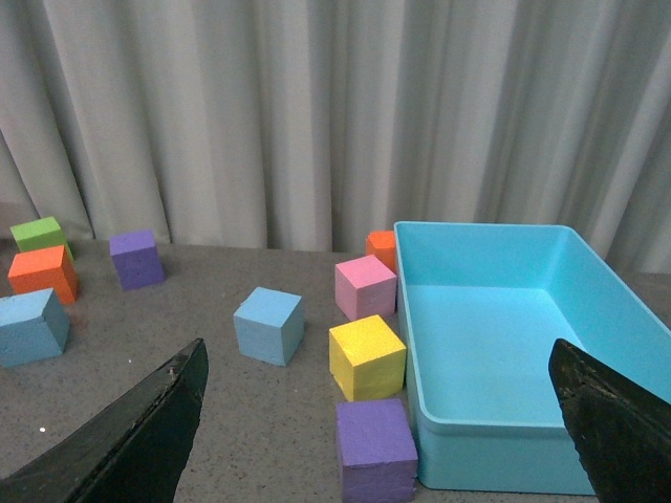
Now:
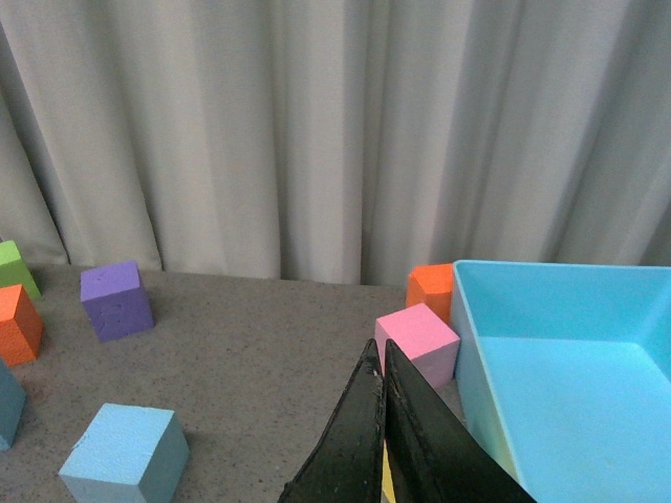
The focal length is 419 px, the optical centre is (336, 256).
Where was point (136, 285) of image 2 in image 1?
[152, 245]
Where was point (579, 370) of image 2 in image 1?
[494, 306]
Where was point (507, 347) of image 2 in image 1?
[442, 292]
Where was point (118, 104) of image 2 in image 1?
[140, 107]
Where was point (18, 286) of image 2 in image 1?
[61, 246]
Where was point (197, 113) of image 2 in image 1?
[200, 113]
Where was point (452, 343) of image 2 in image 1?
[390, 279]
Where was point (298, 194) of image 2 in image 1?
[280, 178]
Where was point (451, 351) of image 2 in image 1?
[390, 287]
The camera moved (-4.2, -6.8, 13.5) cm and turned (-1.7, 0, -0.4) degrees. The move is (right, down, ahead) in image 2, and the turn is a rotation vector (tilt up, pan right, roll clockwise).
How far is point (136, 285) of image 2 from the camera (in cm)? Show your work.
Match in image 1: (152, 245)
Lens distortion: small
Corrected for the turn = (152, 245) rotated by (1.7, 0, 0.4) degrees = (152, 231)
Shift in y = 231 - 285 = -54 px
Pixels from centre = 231 - 256 = -25 px
Depth = (focal length * move down - pixels from centre * move ahead) / shift = (419 * (-6.8) - (-25) * 13.5) / (-54) = (-2849.2 - (-337.5)) / (-54) = -2511.7 / (-54) = 46.5 cm
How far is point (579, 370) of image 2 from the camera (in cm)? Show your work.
Match in image 1: (494, 306)
Lens distortion: small
Corrected for the turn = (494, 306) rotated by (1.7, 0, 0.4) degrees = (493, 295)
Shift in x = 493 - 579 = -86 px
Pixels from centre = 493 - 336 = 157 px
Depth = (focal length * move right - pixels from centre * move ahead) / shift = (419 * (-4.2) - 157 * 13.5) / (-86) = (-1759.8 - 2119.5) / (-86) = -3879.3 / (-86) = 45.1 cm
